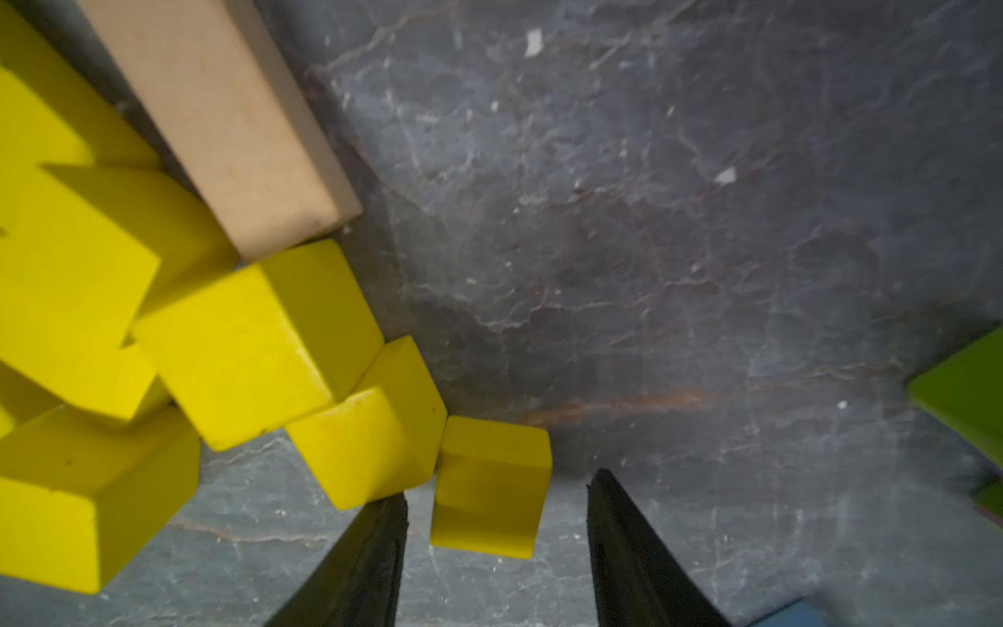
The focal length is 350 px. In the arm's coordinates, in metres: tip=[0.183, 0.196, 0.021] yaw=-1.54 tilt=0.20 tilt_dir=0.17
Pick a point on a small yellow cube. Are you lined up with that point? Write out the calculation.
Small yellow cube: pixel (95, 486)
Going straight down, the gripper lands at: (495, 503)
Gap right in the picture ~ -0.095 m
Gap up in the picture ~ 0.012 m
Picture right, in the arm's axes = (cos(yaw), sin(yaw)) = (cos(-1.54), sin(-1.54)) = (0.031, -1.000)
Picture up, in the arm's axes = (-sin(yaw), cos(yaw)) = (1.000, 0.031)
Move = gap right * picture right + gap up * picture up = -0.095 * (0.031, -1.000) + 0.012 * (1.000, 0.031) = (0.009, 0.095) m
New position = tip + move = (0.183, 0.196) + (0.009, 0.095) = (0.192, 0.291) m
Distance to move = sqrt(0.009**2 + 0.095**2) = 0.095 m
Lined up (within 0.02 m)? 0.095 >= 0.02, so no
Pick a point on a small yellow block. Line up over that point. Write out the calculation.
Small yellow block: pixel (496, 462)
Going straight down, the gripper lands at: (495, 503)
Gap right in the picture ~ 0.000 m
Gap up in the picture ~ 0.013 m
Picture right, in the arm's axes = (cos(yaw), sin(yaw)) = (cos(-1.54), sin(-1.54)) = (0.031, -1.000)
Picture up, in the arm's axes = (-sin(yaw), cos(yaw)) = (1.000, 0.031)
Move = gap right * picture right + gap up * picture up = 0.000 * (0.031, -1.000) + 0.013 * (1.000, 0.031) = (0.013, 0.000) m
New position = tip + move = (0.183, 0.196) + (0.013, 0.000) = (0.196, 0.196) m
Distance to move = sqrt(0.013**2 + 0.000**2) = 0.013 m
Already lined up (within 0.02 m)? 0.013 < 0.02, so yes
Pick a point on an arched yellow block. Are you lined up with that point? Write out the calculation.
Arched yellow block: pixel (113, 242)
Going straight down, the gripper lands at: (495, 503)
Gap right in the picture ~ -0.075 m
Gap up in the picture ~ 0.065 m
Picture right, in the arm's axes = (cos(yaw), sin(yaw)) = (cos(-1.54), sin(-1.54)) = (0.031, -1.000)
Picture up, in the arm's axes = (-sin(yaw), cos(yaw)) = (1.000, 0.031)
Move = gap right * picture right + gap up * picture up = -0.075 * (0.031, -1.000) + 0.065 * (1.000, 0.031) = (0.063, 0.077) m
New position = tip + move = (0.183, 0.196) + (0.063, 0.077) = (0.246, 0.273) m
Distance to move = sqrt(0.063**2 + 0.077**2) = 0.099 m
Lined up (within 0.02 m)? 0.099 >= 0.02, so no
